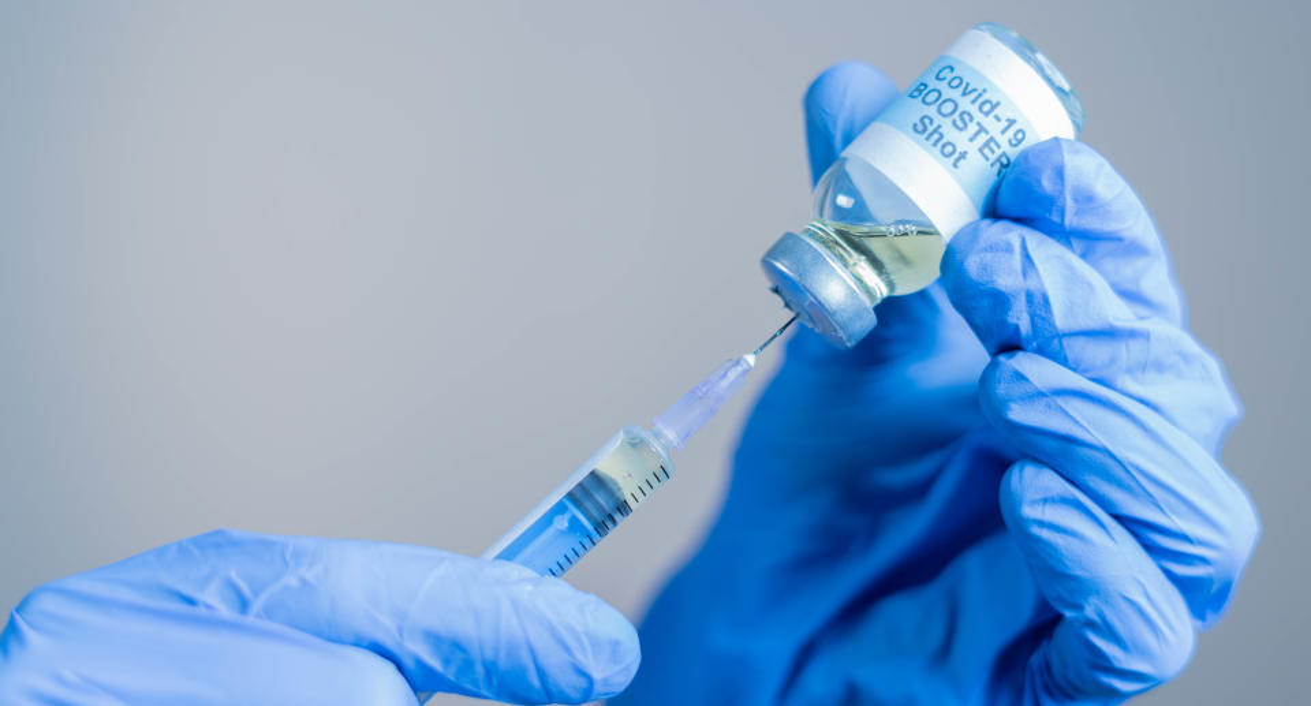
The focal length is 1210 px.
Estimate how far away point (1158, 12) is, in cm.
23.9
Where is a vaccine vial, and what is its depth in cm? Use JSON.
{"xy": [919, 180], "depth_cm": 16.6}
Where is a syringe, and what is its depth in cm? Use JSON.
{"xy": [616, 478], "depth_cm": 17.3}
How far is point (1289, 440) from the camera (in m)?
0.24
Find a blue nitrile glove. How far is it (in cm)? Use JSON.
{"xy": [974, 474], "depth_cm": 19.9}
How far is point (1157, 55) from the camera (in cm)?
24.0
